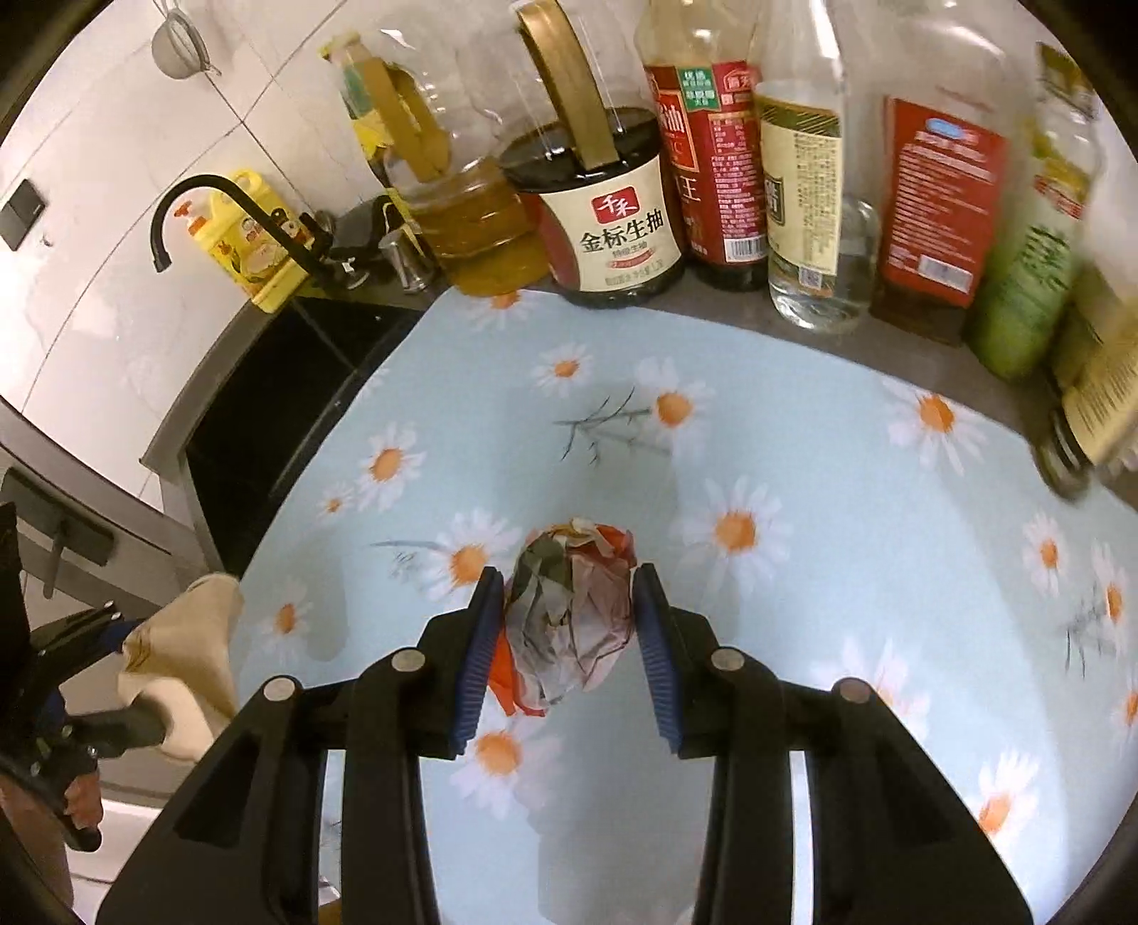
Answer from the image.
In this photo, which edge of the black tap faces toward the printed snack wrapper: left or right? right
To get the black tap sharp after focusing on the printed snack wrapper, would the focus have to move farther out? yes
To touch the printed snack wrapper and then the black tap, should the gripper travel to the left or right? left
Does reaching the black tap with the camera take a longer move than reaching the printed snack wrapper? yes
